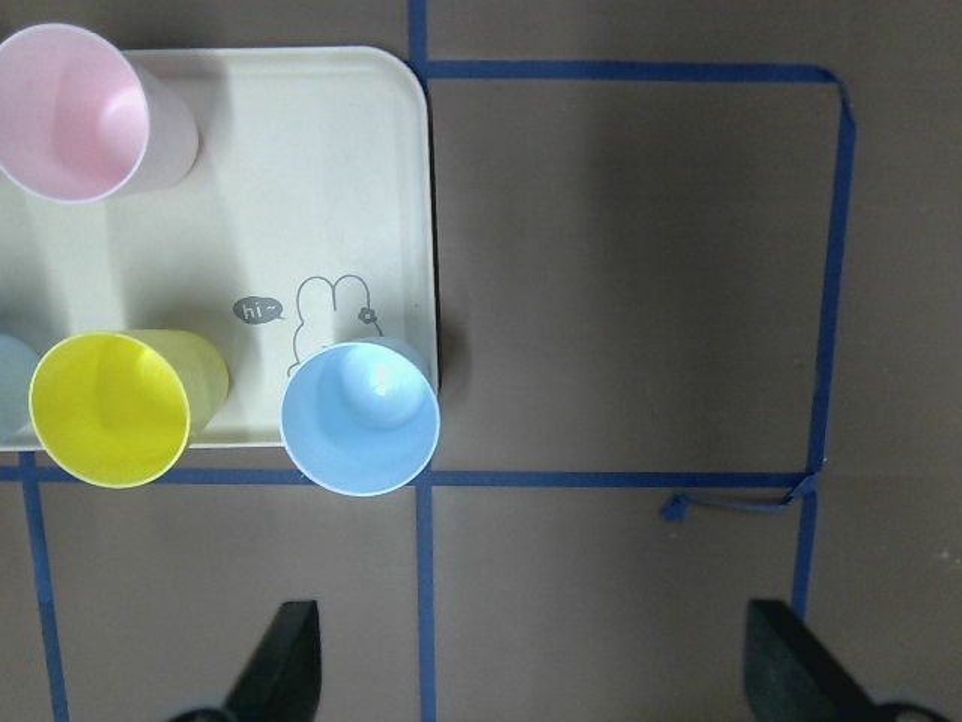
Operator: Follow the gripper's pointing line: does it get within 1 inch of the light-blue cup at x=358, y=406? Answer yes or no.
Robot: no
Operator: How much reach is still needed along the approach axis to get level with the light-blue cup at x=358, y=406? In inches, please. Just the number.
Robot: 10.0
